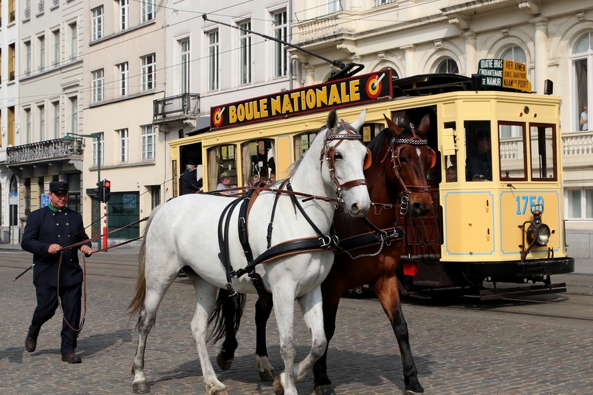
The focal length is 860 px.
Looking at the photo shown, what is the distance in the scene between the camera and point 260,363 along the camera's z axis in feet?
25.0

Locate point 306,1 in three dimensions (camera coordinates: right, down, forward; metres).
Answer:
(0.36, -7.61, 33.45)

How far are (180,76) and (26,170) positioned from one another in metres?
17.7

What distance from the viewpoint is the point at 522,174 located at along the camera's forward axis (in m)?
13.4

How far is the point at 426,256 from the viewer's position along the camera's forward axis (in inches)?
523

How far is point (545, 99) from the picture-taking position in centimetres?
1359

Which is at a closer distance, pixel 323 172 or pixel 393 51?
pixel 323 172

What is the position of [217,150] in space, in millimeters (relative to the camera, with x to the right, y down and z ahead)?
(-1604, -947, 17432)

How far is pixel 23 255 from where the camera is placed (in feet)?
117

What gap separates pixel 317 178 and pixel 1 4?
56682 millimetres

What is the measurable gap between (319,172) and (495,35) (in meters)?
22.0

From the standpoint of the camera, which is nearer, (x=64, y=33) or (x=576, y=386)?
(x=576, y=386)

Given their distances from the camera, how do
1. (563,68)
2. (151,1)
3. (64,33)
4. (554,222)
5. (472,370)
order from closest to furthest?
(472,370) < (554,222) < (563,68) < (151,1) < (64,33)

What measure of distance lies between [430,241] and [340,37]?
19188mm

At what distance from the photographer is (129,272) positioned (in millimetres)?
22914

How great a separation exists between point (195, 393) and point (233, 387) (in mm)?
396

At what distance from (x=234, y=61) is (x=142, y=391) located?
30.9m

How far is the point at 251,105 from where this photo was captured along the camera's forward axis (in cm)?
1643

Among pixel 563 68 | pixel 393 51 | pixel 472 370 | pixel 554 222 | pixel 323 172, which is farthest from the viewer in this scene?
pixel 393 51

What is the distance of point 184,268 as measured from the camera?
7.75 meters

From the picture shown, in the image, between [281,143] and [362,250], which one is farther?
[281,143]

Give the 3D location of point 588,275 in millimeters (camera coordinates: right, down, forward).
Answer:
(6446, 1730, 19192)

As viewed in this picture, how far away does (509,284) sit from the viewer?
16743mm
